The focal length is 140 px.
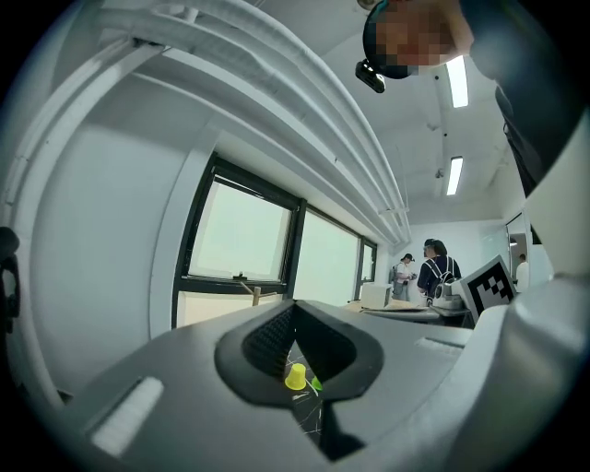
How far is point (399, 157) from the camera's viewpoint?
2140 millimetres

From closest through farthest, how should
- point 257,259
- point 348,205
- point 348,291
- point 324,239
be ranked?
1. point 257,259
2. point 348,205
3. point 324,239
4. point 348,291

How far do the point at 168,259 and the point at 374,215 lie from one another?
234.0 centimetres

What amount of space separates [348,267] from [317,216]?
1.133 meters

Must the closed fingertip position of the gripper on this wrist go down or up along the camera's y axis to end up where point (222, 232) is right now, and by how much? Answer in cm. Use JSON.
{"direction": "up", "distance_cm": 5.1}

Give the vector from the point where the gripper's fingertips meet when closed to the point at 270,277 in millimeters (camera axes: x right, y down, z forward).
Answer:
(-233, 359, 1125)

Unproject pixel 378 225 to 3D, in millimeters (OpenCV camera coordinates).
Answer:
(1477, -124, 2240)

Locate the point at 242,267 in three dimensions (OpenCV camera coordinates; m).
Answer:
(-0.421, 0.287, 1.065)

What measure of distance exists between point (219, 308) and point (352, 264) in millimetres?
2155

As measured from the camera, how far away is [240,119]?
27.60 inches

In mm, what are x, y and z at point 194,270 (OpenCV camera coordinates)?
(-693, 263, 813)

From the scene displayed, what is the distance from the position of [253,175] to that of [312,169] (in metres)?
0.518

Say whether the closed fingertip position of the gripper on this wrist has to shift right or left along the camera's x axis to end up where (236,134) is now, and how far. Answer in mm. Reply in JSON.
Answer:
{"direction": "left", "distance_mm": 351}

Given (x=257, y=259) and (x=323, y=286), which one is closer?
(x=257, y=259)

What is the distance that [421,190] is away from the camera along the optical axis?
2.872 metres

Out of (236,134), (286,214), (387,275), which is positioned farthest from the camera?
(387,275)

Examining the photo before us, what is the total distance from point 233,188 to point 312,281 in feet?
4.197

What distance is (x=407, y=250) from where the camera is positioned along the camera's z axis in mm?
3253

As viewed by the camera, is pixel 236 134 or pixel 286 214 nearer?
pixel 236 134

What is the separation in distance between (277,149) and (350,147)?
0.548 metres

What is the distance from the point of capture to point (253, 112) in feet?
2.402

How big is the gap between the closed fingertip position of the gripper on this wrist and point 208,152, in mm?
790

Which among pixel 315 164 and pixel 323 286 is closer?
pixel 315 164

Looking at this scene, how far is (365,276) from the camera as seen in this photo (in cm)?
269.6

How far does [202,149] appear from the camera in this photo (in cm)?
55.4

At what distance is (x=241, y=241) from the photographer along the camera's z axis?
1.067 m

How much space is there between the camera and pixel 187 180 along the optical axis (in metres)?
0.518
